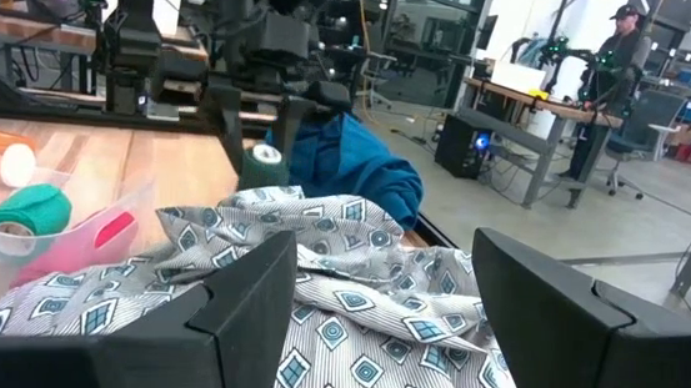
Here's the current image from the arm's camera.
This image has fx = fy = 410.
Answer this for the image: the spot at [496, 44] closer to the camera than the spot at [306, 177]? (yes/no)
no

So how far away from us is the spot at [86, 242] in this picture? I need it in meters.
0.30 meters

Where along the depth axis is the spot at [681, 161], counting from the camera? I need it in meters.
4.36 meters

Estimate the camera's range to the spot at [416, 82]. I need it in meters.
4.35 meters

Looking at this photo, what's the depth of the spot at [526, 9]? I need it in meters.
3.98 meters

